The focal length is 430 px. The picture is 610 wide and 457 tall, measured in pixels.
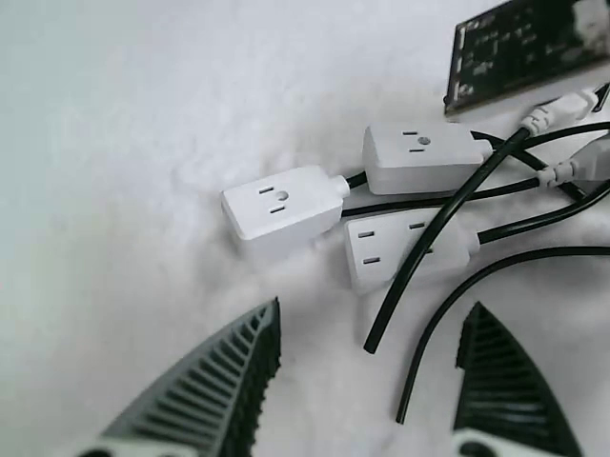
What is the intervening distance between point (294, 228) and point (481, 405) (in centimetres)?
9.2

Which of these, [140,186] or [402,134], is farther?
[140,186]

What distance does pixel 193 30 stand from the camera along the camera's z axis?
0.223 m

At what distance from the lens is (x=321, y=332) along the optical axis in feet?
0.568

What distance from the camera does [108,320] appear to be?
0.184 m

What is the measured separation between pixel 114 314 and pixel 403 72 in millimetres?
168

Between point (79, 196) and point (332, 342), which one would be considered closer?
point (332, 342)

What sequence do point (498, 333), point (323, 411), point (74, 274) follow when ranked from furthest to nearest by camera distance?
point (74, 274)
point (323, 411)
point (498, 333)

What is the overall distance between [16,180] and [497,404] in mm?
220

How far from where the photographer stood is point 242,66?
213mm

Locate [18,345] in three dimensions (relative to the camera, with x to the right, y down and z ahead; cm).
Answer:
(-11.8, 5.2, 18.5)

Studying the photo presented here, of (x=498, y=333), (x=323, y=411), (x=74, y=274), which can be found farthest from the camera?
(x=74, y=274)

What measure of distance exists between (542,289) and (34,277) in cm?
21.3

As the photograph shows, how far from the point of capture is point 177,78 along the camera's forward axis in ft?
0.708

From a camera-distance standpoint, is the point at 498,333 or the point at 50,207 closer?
the point at 498,333

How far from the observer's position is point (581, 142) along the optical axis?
184 millimetres

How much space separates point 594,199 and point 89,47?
0.246m

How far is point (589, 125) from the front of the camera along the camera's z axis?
0.182 metres

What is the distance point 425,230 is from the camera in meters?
0.158

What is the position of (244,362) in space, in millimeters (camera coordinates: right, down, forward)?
(-12, 32, 99)

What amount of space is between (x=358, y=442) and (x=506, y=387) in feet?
0.291

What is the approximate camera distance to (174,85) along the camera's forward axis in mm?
215

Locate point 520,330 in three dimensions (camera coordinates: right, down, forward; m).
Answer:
(0.086, 0.041, 0.166)
